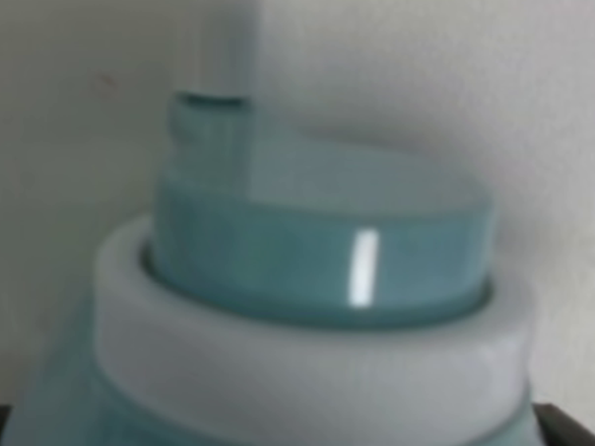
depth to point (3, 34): 11.9 cm.
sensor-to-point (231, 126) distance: 12.7 cm.
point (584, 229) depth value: 13.4 cm.
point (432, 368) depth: 13.8 cm.
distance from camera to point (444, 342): 13.8 cm.
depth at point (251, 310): 13.7 cm.
